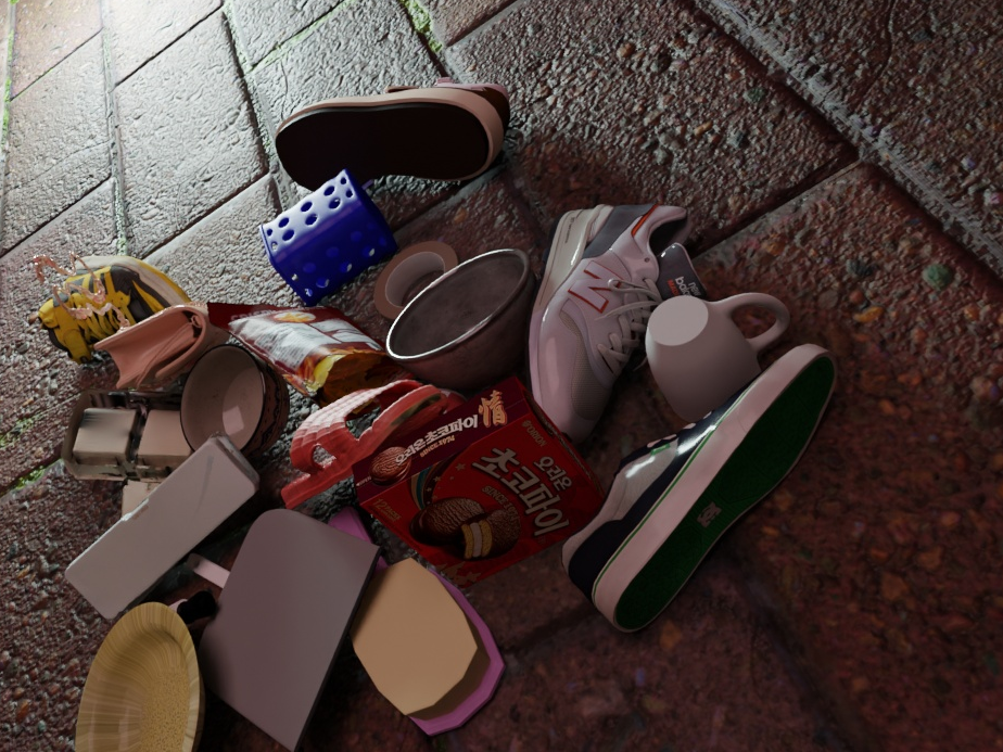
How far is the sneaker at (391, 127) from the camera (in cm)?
110.4
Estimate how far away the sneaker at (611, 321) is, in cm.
79.3
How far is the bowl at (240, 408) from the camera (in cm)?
98.2
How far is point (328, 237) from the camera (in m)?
1.010
